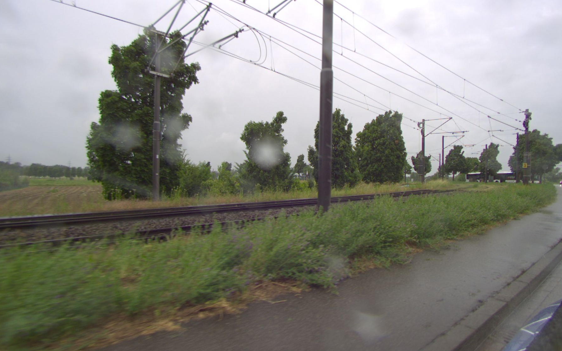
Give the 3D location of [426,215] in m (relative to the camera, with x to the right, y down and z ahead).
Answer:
(2.87, 0.76, 6.15)

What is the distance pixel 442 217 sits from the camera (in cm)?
703

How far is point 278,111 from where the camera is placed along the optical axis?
24198 millimetres

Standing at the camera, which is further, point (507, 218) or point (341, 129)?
point (341, 129)

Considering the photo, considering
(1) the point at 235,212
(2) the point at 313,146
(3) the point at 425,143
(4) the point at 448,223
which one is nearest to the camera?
(4) the point at 448,223

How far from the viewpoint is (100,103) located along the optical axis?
16.3m

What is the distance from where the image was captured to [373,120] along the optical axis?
40.7 m

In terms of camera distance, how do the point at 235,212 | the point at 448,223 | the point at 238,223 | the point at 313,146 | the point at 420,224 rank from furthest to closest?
the point at 313,146, the point at 235,212, the point at 238,223, the point at 448,223, the point at 420,224

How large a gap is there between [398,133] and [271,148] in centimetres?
2122

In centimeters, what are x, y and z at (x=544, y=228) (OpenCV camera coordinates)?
(692, 135, 822)

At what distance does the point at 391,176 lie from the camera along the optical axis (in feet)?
122

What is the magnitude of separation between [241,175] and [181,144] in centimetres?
733

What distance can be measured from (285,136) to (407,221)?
19.3 meters

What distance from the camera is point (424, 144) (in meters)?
33.8

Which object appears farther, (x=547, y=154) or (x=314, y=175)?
(x=547, y=154)

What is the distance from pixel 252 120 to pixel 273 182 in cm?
507

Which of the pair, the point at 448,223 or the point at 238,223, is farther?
the point at 238,223

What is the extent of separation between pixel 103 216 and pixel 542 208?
16.3 meters

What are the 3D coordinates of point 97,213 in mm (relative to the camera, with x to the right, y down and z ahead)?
(-5979, 1175, 10156)

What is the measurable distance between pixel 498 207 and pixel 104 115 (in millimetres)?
16522

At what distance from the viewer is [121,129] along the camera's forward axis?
15218 millimetres

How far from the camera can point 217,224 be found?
8.43 meters

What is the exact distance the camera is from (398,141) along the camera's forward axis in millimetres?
37434
